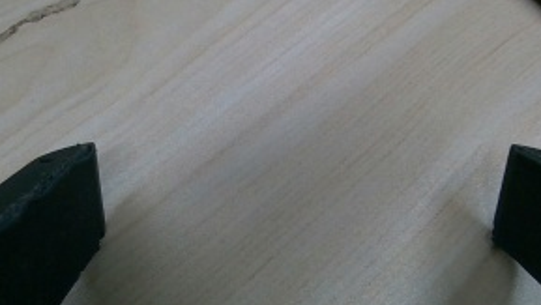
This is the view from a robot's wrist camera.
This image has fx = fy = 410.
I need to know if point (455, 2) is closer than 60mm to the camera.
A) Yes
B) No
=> B
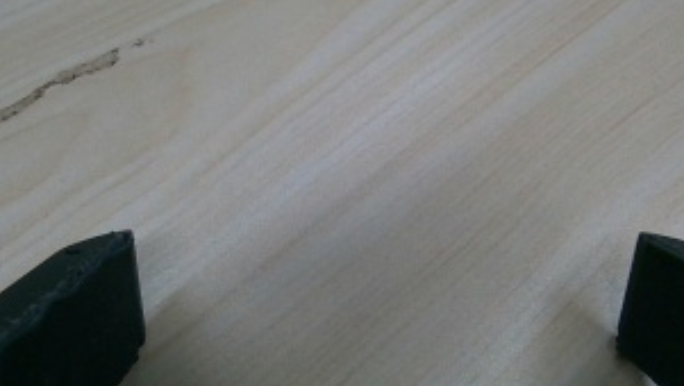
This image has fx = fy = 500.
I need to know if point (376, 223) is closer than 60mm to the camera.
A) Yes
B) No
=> B
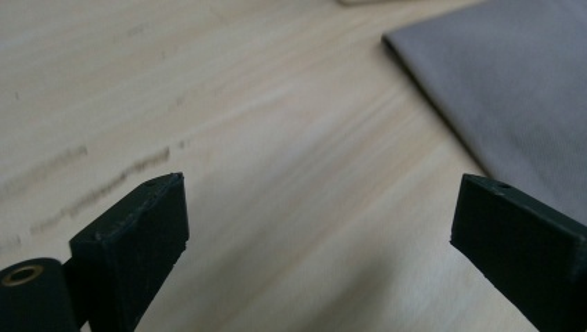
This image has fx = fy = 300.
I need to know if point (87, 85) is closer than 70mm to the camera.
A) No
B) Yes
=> A
